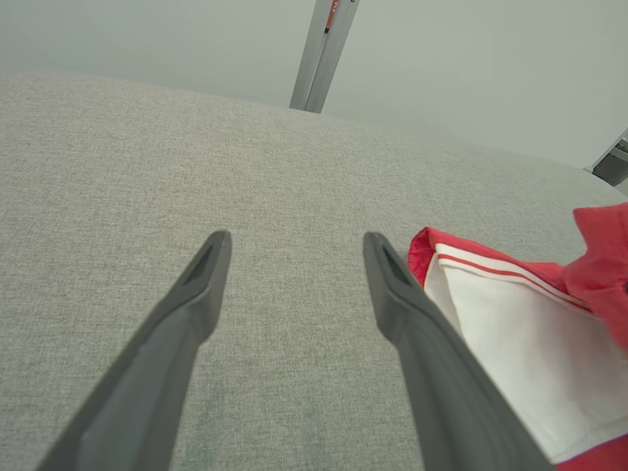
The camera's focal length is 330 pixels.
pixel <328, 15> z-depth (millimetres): 601
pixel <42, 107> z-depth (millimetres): 270
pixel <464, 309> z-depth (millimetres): 219
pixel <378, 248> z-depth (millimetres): 95
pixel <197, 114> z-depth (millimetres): 334
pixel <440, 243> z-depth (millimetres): 231
